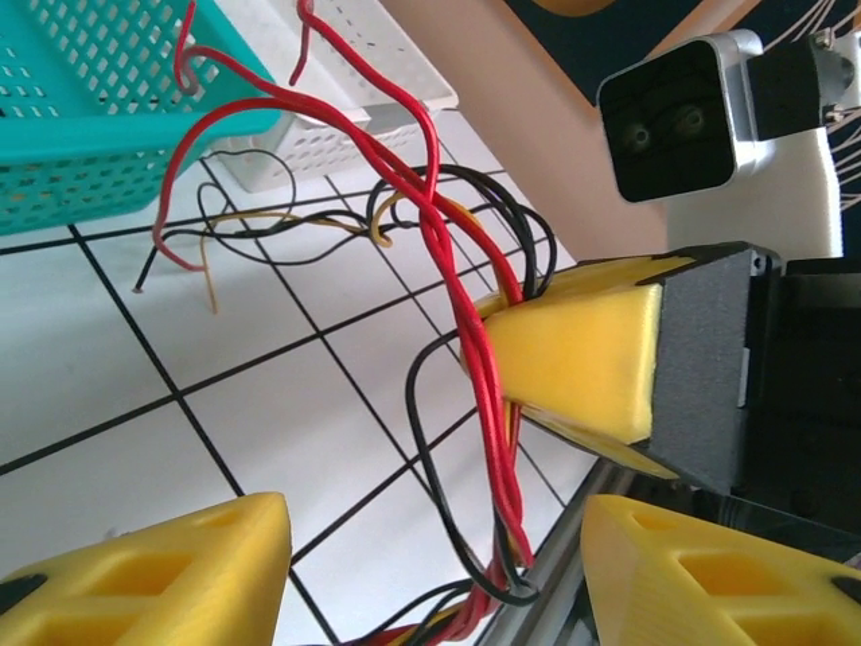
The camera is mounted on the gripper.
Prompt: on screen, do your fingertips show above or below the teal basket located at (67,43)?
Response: Below.

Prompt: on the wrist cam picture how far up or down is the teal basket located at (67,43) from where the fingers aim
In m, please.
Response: 0.083 meters up.

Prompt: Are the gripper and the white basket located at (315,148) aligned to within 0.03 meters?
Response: No.

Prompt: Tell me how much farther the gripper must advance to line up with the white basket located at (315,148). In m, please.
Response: Around 0.314 meters.

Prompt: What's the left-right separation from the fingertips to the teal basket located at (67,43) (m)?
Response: 0.216 meters left.

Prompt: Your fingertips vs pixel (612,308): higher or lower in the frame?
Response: Lower.

